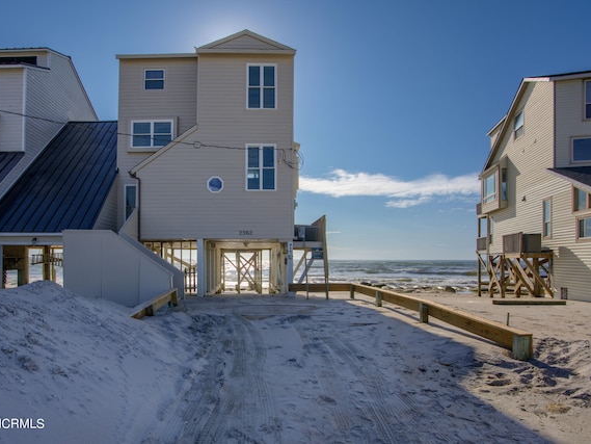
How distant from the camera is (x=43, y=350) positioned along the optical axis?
167 inches

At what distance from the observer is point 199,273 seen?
1607 centimetres

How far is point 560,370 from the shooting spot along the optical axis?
566 cm

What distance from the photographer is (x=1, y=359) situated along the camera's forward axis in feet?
12.2

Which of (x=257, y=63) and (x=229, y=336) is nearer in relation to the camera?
(x=229, y=336)

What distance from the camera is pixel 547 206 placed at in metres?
18.7

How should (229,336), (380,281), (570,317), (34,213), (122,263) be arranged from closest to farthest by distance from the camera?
(229,336)
(570,317)
(122,263)
(34,213)
(380,281)

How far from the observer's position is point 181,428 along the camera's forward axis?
13.3 ft

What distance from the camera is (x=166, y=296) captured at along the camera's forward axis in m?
10.7

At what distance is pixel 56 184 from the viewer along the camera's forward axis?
17.1 m

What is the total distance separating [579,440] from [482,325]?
3152mm

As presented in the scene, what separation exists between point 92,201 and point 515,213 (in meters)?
20.6

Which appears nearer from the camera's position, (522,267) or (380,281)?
(522,267)

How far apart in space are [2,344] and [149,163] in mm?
13180

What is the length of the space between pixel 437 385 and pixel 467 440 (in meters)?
1.47

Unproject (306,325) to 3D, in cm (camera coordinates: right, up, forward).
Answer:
(25, -234, 926)

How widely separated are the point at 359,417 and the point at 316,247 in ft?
42.3

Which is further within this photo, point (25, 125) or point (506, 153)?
point (506, 153)

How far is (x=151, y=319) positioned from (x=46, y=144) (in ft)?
52.4

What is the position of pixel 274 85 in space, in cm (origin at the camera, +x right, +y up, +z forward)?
(-84, 543, 1637)

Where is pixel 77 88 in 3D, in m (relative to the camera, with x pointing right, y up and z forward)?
(-12.88, 7.84, 23.86)

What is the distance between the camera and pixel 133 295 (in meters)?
12.3

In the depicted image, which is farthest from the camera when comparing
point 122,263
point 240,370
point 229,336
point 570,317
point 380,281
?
point 380,281
